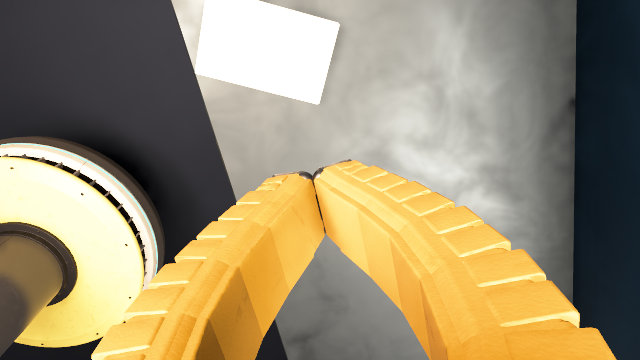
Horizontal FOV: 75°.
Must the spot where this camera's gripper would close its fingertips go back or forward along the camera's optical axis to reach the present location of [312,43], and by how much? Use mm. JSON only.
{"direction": "forward", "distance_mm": 178}

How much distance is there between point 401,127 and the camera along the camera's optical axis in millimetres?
385

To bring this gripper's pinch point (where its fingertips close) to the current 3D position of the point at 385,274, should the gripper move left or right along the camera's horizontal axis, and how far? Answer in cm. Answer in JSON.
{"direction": "right", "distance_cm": 1.9}

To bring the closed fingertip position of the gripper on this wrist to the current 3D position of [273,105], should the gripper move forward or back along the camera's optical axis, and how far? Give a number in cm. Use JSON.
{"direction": "forward", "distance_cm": 20.6}

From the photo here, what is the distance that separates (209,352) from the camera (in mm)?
90

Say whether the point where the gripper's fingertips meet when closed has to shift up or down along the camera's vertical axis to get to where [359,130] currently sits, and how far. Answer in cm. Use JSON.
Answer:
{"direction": "up", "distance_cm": 5.4}

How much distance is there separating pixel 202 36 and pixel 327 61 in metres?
0.10

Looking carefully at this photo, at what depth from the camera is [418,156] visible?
1.299ft

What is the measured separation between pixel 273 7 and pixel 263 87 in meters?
0.07

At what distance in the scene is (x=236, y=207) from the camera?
0.459ft

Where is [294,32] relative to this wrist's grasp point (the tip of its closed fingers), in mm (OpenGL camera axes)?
(-21, 130, -174)

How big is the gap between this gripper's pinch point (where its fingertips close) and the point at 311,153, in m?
0.23

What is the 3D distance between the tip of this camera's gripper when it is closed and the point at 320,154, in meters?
0.23

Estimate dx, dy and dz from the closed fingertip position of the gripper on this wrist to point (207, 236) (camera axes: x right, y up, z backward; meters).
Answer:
(-0.034, -0.009, 0.043)

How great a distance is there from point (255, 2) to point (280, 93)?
0.07 m

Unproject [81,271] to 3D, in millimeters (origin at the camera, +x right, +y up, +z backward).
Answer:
(-484, -186, -842)

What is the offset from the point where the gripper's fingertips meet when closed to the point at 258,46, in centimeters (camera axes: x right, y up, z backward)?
(-5.1, 12.0, -17.8)

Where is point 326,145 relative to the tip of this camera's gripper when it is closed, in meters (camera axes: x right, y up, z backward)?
(0.006, 0.041, -0.222)

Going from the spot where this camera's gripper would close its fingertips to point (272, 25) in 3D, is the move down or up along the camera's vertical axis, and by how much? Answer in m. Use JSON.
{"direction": "up", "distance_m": 0.135}

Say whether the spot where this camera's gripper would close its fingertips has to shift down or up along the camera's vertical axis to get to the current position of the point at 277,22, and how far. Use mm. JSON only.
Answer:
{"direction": "up", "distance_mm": 137}
